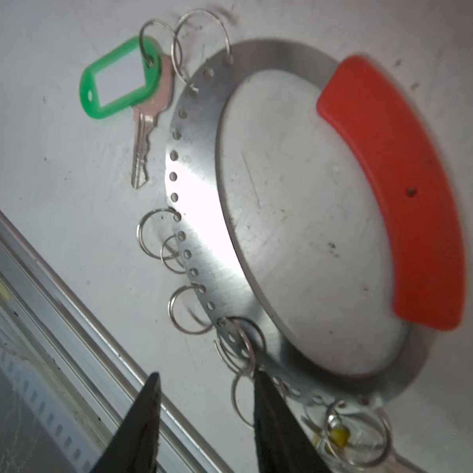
Scanning the camera image from right to left, does the red curved segment show up later than the gripper?
Answer: no
If the green-tagged key at column 120, row 81 and the red curved segment were towed in a line straight toward the camera, would the green-tagged key at column 120, row 81 be in front?
Answer: no
If you nudge a selection box from the green-tagged key at column 120, row 81 to the red curved segment on this image using arrow keys, do you press right or left?
Answer: right
From the middle of the image, which direction, right or left, should a sideways sweep go so that it reaches the border having never met the green-tagged key at column 120, row 81?
Answer: right
If a sensor reports each object's distance from the lens in meters, which reading would be higher, the red curved segment or the green-tagged key at column 120, row 81?
Answer: the green-tagged key
